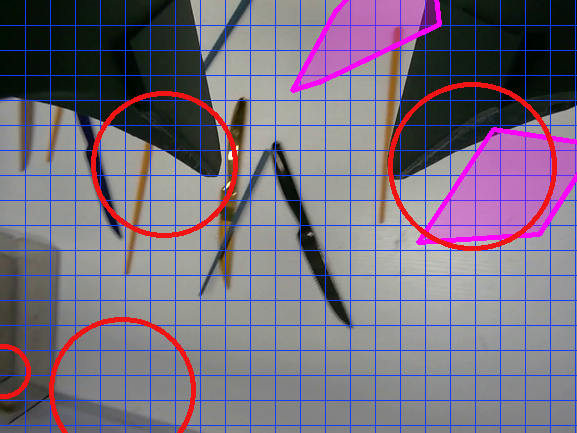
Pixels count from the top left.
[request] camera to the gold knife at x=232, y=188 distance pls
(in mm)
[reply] 396 millimetres.
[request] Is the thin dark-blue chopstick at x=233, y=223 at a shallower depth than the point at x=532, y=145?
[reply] No.
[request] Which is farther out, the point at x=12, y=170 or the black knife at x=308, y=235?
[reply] The point at x=12, y=170.
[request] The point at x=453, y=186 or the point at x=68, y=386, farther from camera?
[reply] The point at x=68, y=386.
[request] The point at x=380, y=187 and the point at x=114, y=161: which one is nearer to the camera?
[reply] The point at x=380, y=187.
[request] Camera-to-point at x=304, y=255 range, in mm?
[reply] 387 millimetres.
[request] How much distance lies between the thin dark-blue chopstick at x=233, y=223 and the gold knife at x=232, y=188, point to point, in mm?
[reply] 39 millimetres.
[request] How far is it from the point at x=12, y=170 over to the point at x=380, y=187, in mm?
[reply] 485 millimetres.
